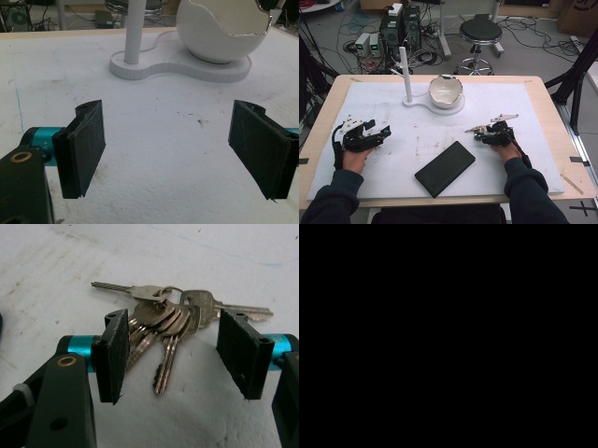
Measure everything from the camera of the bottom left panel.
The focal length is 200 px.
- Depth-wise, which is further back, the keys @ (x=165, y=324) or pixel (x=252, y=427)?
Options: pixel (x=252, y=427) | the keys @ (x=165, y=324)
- the keys @ (x=165, y=324)
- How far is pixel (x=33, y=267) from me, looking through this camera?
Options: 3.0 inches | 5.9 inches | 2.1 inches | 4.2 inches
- 5.9 inches
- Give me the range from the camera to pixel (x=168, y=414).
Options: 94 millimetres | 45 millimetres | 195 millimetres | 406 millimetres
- 94 millimetres
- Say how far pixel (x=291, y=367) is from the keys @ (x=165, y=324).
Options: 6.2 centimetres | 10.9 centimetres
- 6.2 centimetres
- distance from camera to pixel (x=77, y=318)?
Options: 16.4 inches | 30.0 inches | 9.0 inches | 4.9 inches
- 4.9 inches
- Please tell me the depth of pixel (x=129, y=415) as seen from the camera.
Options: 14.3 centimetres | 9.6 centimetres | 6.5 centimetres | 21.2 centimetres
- 9.6 centimetres
